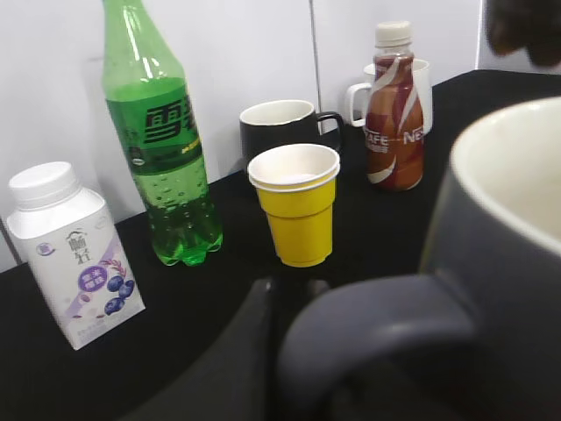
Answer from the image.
Suppose the fingers open to 10 cm. Is the Nescafe bottle located at (394, 133) narrow enough to slip between them? Return a boolean.

True

On the image's horizontal axis, does the green soda bottle located at (145, 88) fall left or right of the black mug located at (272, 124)?

Left

To reach the Nescafe bottle located at (394, 133), which way would the yellow paper cup need to slide across the image, right or left?

Right

vertically in the picture, does the yellow paper cup go down or up to reach the green soda bottle located at (145, 88)?

Up

